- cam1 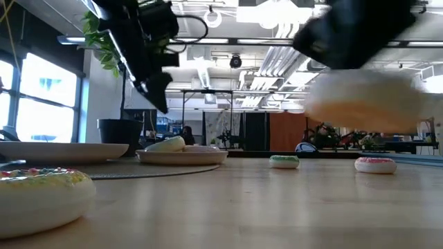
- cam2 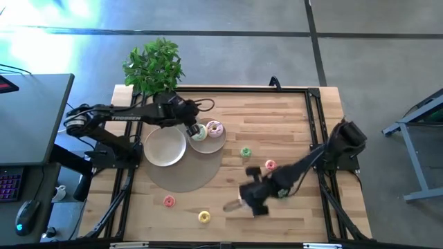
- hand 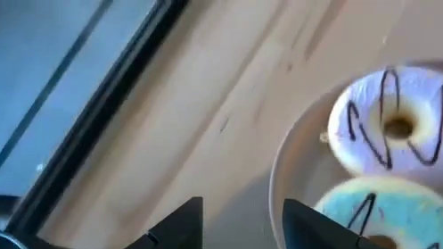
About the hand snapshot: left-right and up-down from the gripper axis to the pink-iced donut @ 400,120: Right: 0.101 metres / up: 0.019 metres.
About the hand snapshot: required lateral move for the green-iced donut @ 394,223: Right.
